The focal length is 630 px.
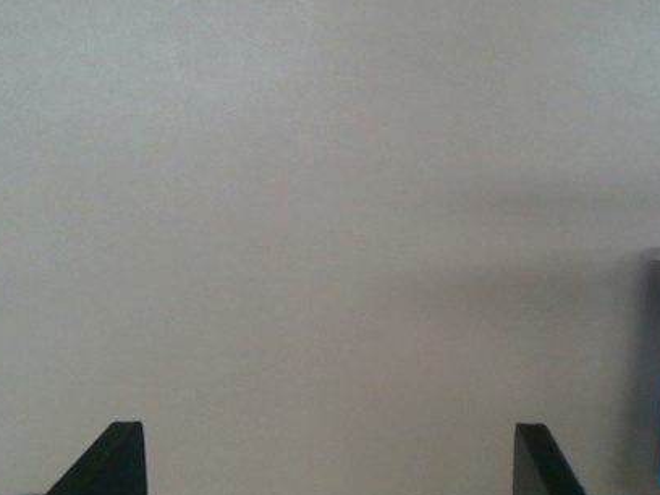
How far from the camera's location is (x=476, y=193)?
600 mm

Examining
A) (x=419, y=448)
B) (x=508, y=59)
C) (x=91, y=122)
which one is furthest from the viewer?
(x=419, y=448)

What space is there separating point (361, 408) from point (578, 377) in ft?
0.736

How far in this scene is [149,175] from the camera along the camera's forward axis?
2.029ft

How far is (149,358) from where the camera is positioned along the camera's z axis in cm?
65.6

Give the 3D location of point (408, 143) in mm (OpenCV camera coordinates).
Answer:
(76, -100, 595)

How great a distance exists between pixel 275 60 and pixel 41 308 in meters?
0.343

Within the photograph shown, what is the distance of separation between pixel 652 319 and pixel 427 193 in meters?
0.262

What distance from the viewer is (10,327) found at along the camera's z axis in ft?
2.162

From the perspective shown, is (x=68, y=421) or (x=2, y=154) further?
(x=68, y=421)

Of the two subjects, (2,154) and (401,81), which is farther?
(2,154)

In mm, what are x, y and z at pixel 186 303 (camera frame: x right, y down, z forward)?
(-143, 55, 641)

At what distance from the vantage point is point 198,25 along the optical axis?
0.587 metres

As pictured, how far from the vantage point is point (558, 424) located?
2.102ft

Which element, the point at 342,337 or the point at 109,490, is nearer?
the point at 109,490

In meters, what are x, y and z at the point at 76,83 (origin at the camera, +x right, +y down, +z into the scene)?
(-0.240, -0.157, 0.606)

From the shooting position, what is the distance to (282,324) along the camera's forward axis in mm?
639

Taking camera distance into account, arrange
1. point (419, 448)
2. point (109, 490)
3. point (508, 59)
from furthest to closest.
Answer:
1. point (419, 448)
2. point (508, 59)
3. point (109, 490)

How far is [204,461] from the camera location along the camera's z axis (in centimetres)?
67.5

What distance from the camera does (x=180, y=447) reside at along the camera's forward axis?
673 millimetres

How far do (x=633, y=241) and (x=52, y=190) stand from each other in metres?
0.572

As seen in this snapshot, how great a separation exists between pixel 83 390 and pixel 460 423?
1.283 feet

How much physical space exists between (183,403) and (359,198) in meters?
0.281
